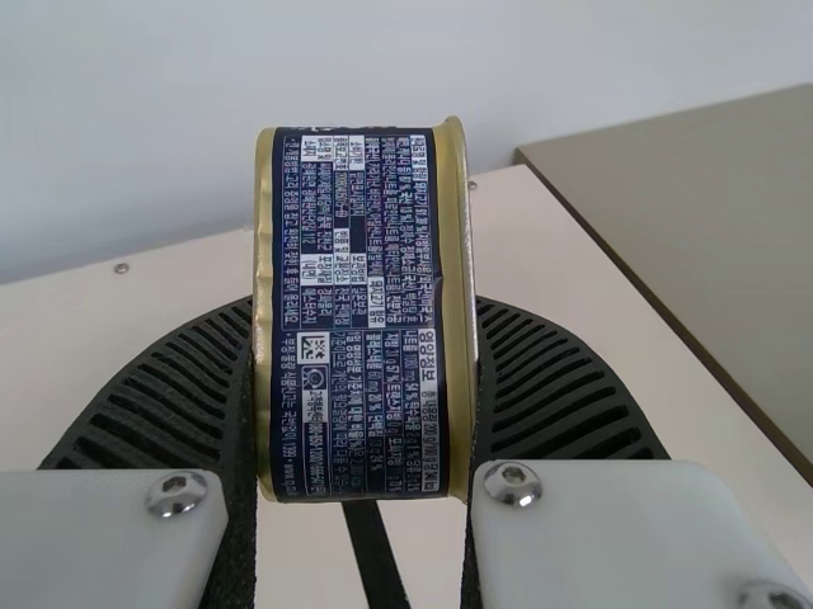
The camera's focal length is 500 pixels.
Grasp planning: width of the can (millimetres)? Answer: Approx. 45 millimetres.
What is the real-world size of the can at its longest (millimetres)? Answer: Approx. 77 millimetres.
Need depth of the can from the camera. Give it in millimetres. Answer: Approx. 101 millimetres.
